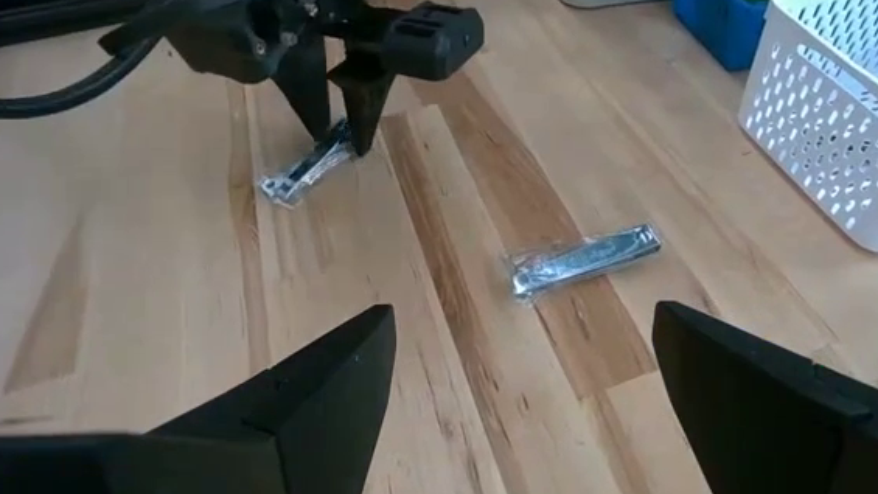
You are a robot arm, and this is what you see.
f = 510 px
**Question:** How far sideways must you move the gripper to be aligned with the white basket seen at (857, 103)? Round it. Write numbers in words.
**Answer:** Right seventeen centimetres

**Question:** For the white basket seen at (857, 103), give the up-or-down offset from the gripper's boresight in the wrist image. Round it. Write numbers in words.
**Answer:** Up three centimetres

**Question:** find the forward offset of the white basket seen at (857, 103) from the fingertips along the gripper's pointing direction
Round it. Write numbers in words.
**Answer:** Fifteen centimetres

